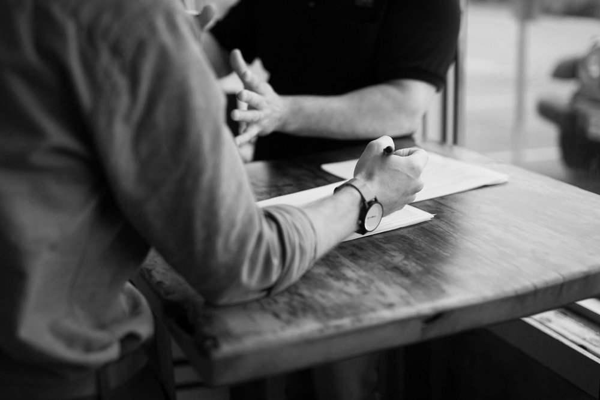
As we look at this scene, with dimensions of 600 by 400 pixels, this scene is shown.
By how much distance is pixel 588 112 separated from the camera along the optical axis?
2.03 m

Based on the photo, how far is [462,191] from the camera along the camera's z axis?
1.29 meters

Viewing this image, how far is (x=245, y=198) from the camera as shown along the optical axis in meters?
0.77

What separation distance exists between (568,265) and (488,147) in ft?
15.1

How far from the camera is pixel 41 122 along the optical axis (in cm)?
67

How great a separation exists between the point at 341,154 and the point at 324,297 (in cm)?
82

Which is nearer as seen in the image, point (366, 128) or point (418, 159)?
point (418, 159)

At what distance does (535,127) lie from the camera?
17.4ft

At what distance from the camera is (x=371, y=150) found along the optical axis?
1.05 meters

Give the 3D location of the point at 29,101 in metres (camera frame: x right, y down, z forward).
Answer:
(-0.30, -0.11, 0.67)

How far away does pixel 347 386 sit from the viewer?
1509 mm

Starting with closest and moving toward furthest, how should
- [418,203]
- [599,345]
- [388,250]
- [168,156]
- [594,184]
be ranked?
[168,156], [388,250], [418,203], [599,345], [594,184]

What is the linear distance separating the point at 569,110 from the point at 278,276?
1.81m

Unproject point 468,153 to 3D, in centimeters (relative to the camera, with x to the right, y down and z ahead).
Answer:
(44, -12, 160)

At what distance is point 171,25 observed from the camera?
69 centimetres

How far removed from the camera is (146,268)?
0.98m

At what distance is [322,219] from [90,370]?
380 mm

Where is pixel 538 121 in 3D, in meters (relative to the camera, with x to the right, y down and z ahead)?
(1.79, -0.59, 4.55)

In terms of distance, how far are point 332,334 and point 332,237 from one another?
183 mm

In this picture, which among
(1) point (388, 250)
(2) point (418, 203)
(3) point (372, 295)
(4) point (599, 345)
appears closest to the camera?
(3) point (372, 295)

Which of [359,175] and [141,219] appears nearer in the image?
[141,219]

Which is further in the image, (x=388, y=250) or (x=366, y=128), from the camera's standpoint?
(x=366, y=128)

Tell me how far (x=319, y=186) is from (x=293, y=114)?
294mm
